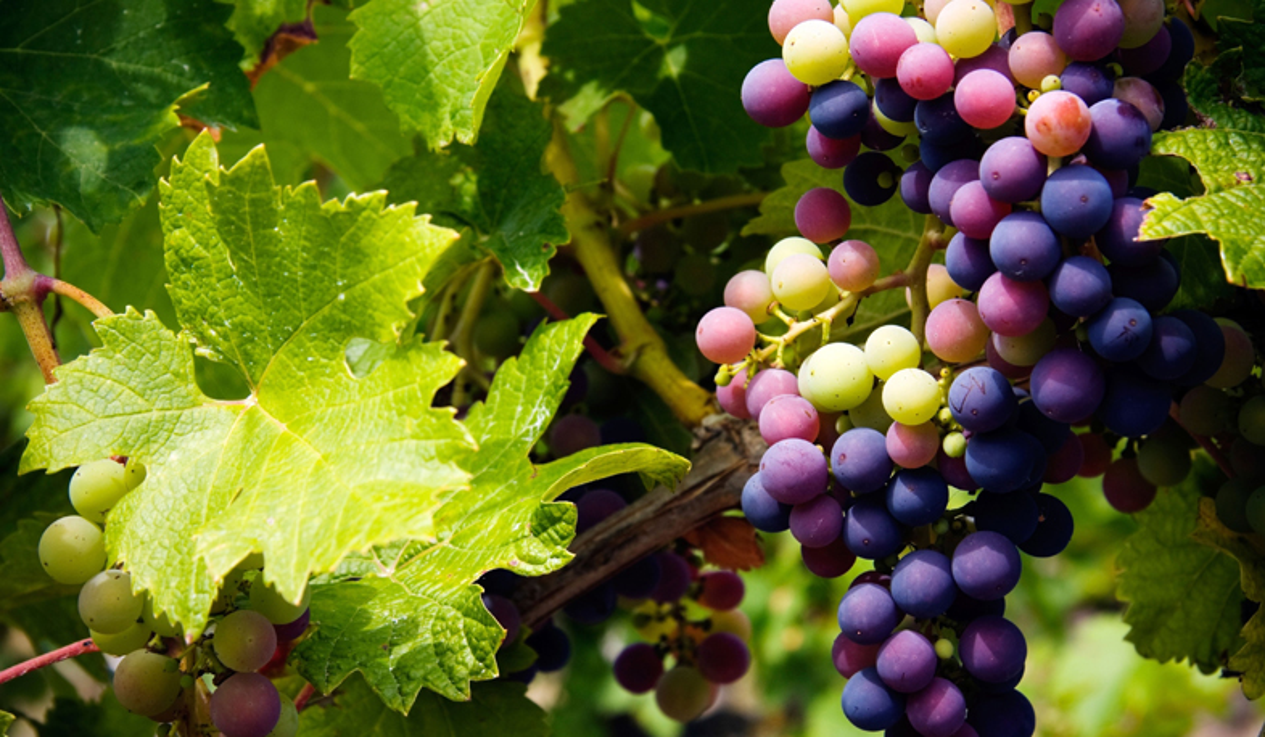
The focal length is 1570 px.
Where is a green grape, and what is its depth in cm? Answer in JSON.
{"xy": [836, 377], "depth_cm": 31.4}
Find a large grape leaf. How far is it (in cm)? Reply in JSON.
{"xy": [296, 380], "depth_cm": 31.2}
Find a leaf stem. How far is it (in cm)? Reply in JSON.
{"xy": [692, 211], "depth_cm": 41.9}
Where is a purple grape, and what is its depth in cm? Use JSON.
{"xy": [1024, 247], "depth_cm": 28.4}
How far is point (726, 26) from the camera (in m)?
0.404
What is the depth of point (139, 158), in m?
0.355
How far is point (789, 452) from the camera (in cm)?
31.2
